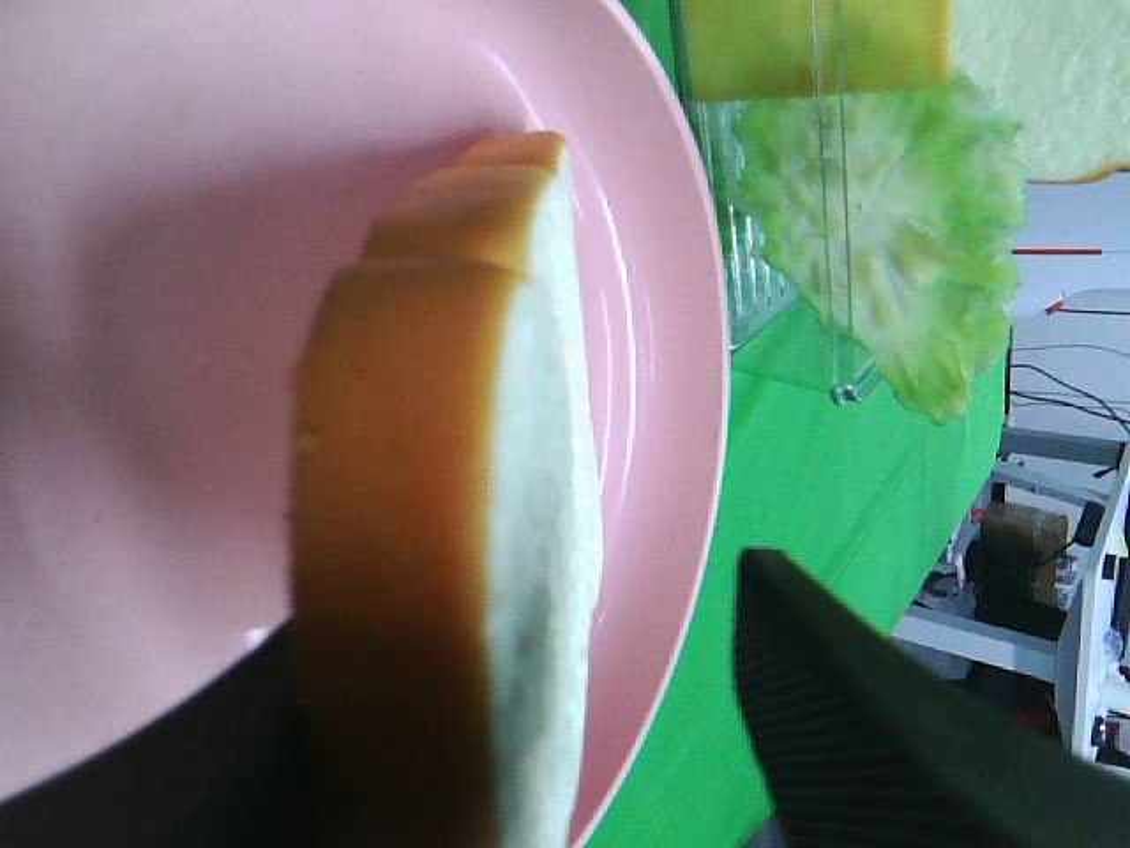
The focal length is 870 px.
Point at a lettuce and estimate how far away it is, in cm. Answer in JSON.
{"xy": [936, 172], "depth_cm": 21.3}
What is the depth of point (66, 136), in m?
0.12
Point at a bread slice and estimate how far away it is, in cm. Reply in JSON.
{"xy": [1049, 60], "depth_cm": 29.4}
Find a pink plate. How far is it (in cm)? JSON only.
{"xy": [202, 151], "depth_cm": 13.8}
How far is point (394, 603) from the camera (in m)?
0.07
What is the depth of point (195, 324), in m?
0.14
